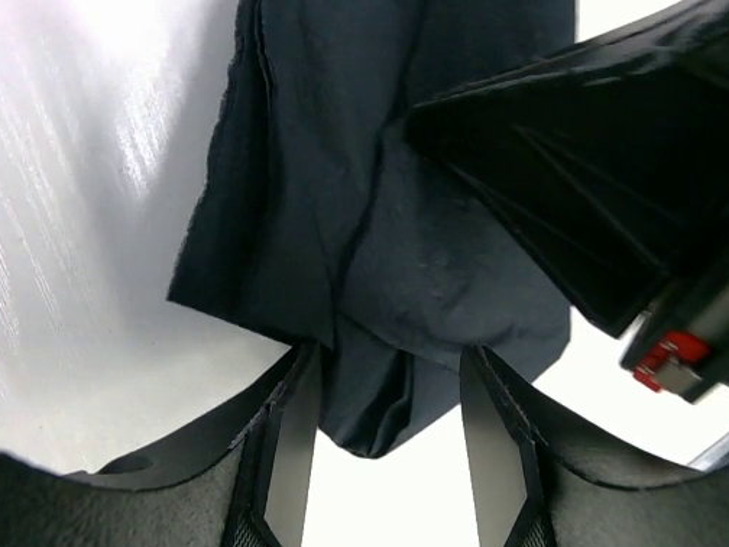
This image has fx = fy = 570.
How far is pixel column 68, row 130 beyond pixel column 261, row 501 as seen from the camera? Answer: 44 millimeters.
Give the depth of pixel column 654, row 426 relative to the camera. Answer: 270 millimeters.
Find how much deeper pixel column 130, row 439 is than pixel column 574, row 81 in this image. Answer: 31 millimeters.
What's the camera depth reading for pixel column 368, row 342? Answer: 169 millimeters.
